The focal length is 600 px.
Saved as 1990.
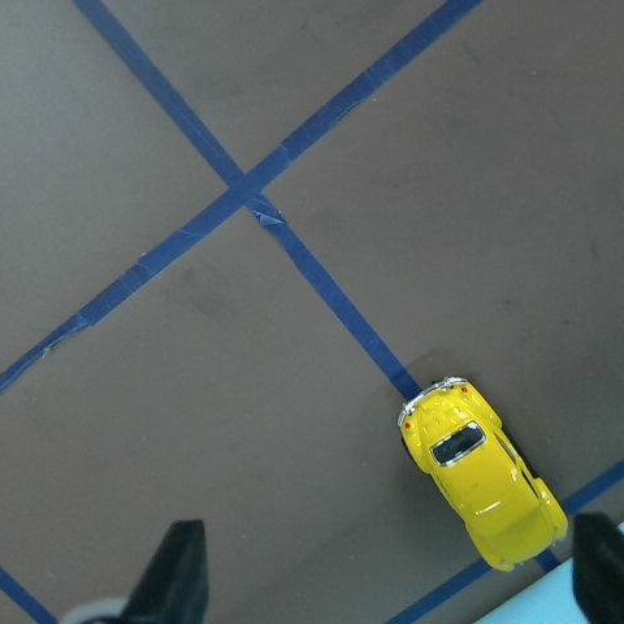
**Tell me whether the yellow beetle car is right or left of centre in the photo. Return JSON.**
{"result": "right"}

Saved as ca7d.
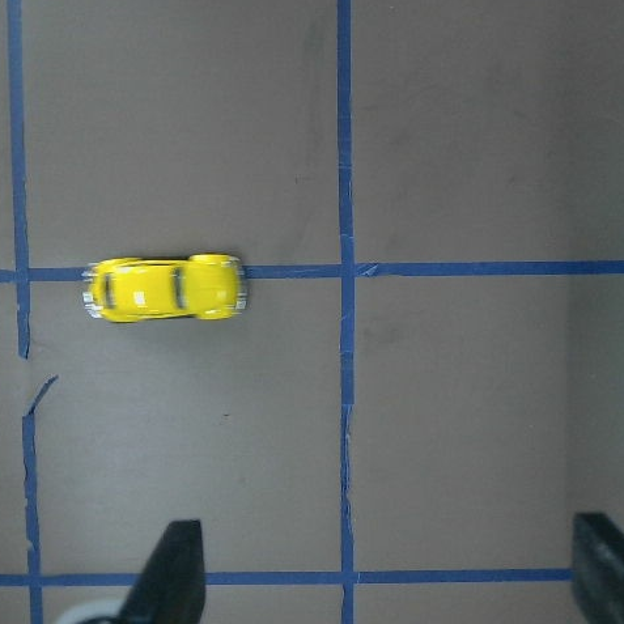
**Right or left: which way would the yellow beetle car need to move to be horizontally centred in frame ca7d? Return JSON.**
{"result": "right"}

